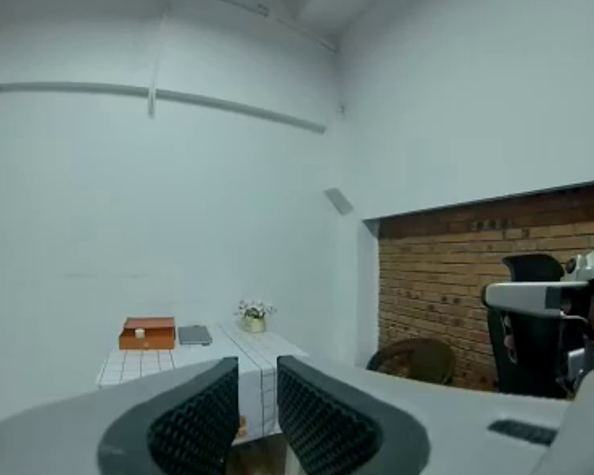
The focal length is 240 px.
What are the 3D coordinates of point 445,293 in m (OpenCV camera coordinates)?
(0.898, 0.331, 1.379)

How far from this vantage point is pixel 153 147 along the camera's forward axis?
120.2 cm

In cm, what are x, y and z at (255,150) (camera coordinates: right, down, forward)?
(-26.5, -57.9, 154.1)

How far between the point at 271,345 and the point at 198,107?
1455 millimetres

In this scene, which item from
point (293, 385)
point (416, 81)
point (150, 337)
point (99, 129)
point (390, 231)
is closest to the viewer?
point (293, 385)

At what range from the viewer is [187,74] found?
4.135 ft

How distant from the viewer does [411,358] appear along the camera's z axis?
142.7 centimetres

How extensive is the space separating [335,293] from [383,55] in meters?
1.782

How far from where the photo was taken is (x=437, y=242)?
144.2cm

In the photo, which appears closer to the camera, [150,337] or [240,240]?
[150,337]

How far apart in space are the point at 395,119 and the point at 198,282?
1.605m

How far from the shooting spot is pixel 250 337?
45.51 inches

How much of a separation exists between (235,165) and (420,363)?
1.694m

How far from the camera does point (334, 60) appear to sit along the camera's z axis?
6.329ft

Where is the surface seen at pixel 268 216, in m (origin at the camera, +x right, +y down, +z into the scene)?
(-0.185, -0.137, 1.563)

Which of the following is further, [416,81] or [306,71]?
[306,71]

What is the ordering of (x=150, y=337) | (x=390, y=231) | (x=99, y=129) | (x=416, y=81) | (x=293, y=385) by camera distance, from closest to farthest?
(x=293, y=385) → (x=150, y=337) → (x=99, y=129) → (x=416, y=81) → (x=390, y=231)

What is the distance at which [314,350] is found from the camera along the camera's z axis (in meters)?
1.704

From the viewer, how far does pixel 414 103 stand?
136.8 centimetres

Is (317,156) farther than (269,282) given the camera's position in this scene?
Yes

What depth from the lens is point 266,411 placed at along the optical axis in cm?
81.1

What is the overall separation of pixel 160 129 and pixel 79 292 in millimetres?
1044

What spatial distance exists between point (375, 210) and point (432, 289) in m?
0.620
